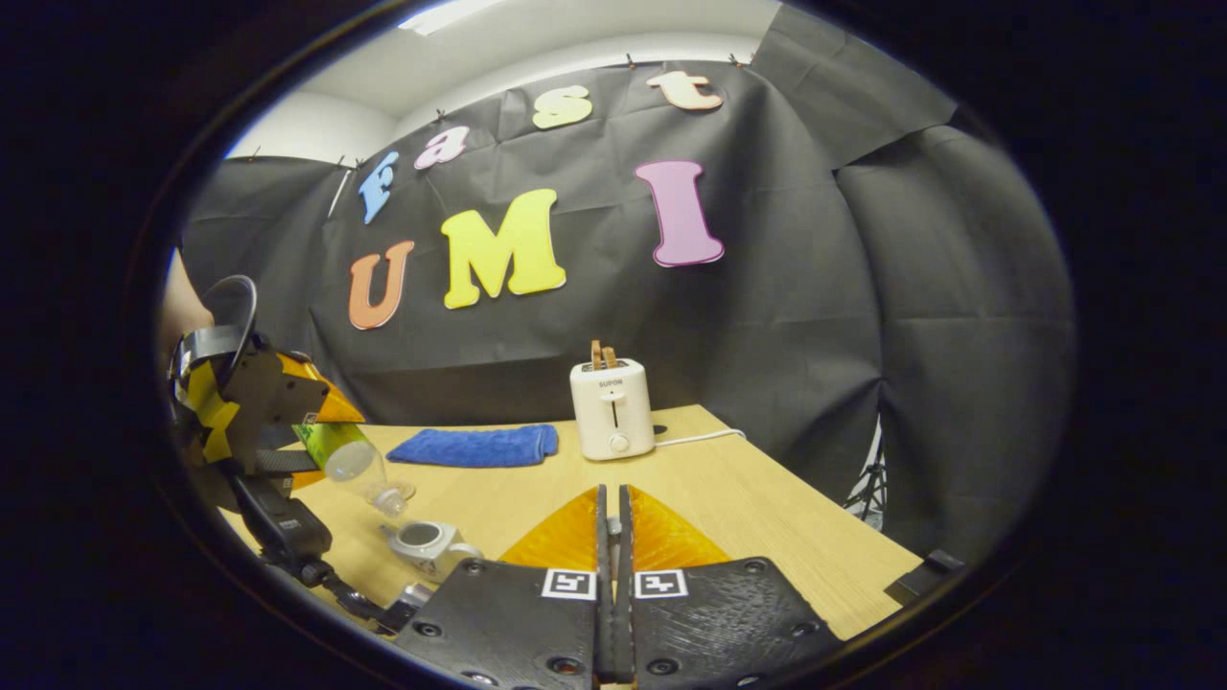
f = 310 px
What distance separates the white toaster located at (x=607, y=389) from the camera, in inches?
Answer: About 18.5 inches
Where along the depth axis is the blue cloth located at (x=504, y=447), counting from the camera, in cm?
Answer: About 53.2 centimetres
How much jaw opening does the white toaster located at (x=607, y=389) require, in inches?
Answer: About 4.7 inches
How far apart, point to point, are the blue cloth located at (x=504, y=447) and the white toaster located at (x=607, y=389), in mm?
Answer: About 250 millimetres
